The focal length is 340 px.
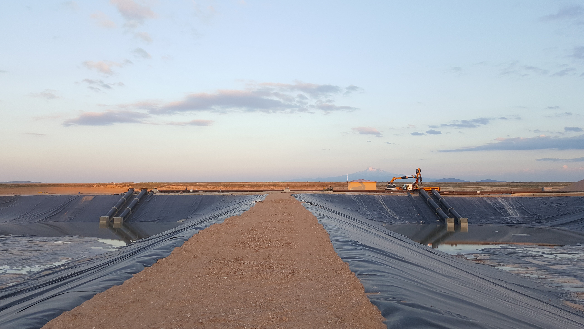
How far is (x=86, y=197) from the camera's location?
29.8 metres

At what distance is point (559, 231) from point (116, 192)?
143 feet

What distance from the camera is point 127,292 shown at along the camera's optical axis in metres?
5.48

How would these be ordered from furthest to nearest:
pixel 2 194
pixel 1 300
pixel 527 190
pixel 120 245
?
pixel 527 190
pixel 2 194
pixel 120 245
pixel 1 300

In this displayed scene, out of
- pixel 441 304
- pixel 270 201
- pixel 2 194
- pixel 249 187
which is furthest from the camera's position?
pixel 249 187

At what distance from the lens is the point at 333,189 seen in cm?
4303

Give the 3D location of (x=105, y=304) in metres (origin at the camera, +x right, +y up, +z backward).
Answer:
(-2.74, -2.05, -4.97)

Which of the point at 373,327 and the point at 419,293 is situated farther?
the point at 419,293

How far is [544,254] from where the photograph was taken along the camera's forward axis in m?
16.3

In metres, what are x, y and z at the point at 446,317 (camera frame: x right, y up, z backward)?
(1.97, -1.95, -4.36)

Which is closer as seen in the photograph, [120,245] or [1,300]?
[1,300]

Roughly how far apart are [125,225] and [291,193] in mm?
14310

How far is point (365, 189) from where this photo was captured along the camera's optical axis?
35.9 meters

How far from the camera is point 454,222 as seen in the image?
82.1 ft

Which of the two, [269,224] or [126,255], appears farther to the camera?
[269,224]

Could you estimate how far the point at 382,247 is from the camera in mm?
9750

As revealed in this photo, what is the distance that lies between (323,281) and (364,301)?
1171 mm

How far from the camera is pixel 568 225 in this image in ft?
81.3

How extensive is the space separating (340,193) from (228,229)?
2141cm

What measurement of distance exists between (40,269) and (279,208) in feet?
33.6

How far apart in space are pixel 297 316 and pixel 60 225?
87.7ft

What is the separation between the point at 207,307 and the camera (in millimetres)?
4762

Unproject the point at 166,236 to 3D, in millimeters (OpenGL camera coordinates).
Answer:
(-4247, -2433, -11447)
